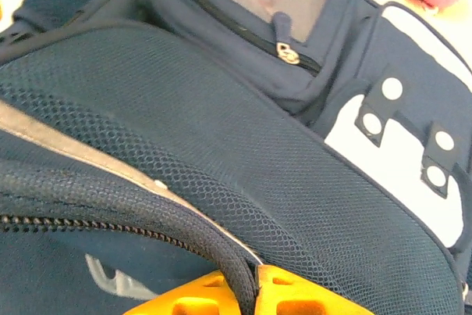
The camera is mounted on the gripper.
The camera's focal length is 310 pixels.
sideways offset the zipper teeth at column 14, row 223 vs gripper 45 mm left
